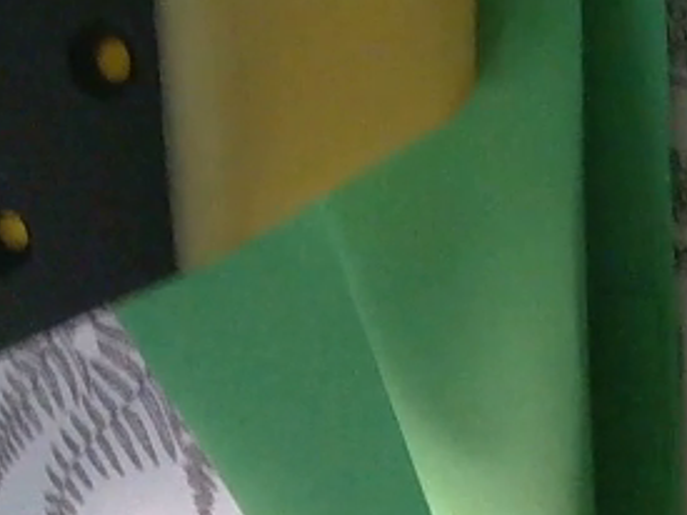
Which is the more distant of pixel column 213, row 488 and pixel column 558, row 371?
pixel column 213, row 488
i need the depth for pixel column 278, row 386
0.142 m
what is distance of pixel column 615, row 18 to the camera
0.105 m
What's the camera depth reading for pixel column 418, row 381?
0.124 m
I want to know how far pixel column 213, row 488 is from pixel column 475, row 191.
0.069 m
Tell me the distance between the camera and pixel column 475, row 191.
0.114 m
For the log: distance between pixel column 643, row 363 and pixel column 418, row 381?
0.028 m
what depth is pixel column 643, row 363 at
0.108 m
